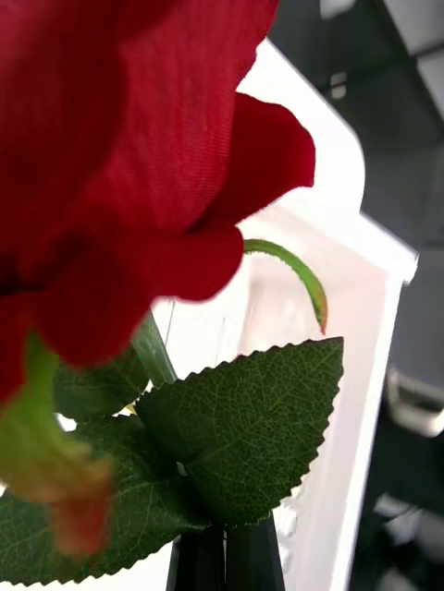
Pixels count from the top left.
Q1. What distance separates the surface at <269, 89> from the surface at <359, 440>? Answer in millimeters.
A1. 264 mm

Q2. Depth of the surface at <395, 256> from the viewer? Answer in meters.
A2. 0.192 m

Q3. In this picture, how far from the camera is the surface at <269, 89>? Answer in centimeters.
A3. 28.7 cm

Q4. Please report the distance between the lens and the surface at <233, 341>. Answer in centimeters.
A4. 27.9 cm

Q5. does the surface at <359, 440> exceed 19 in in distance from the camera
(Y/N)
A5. N

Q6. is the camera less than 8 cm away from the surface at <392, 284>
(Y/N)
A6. N

